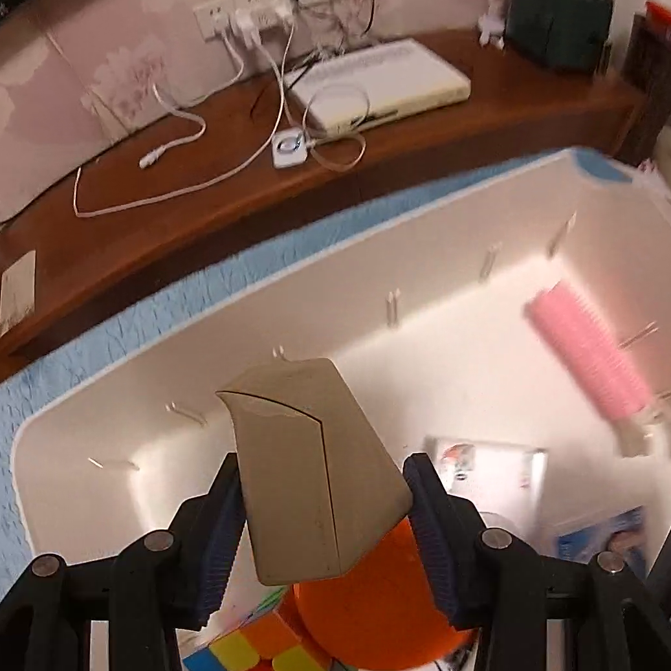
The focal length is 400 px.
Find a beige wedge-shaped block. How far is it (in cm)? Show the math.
Position in the image: (314, 466)
Opposite edges: (241, 483), (386, 451)
Apparent size = sqrt((386 - 241)**2 + (483 - 451)**2) = 148 px
Physical size ~ 3.9 cm
Depth = focal length * physical size / apparent size = 400 * 3.9 / 148 = 10.5 cm
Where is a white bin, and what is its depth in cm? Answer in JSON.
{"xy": [63, 440], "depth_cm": 15.2}
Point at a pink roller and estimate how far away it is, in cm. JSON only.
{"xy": [589, 351], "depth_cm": 17.2}
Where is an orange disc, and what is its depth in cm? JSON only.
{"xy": [375, 615], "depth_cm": 12.4}
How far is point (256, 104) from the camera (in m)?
0.704
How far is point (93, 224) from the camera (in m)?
0.679
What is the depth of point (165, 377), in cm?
15.5
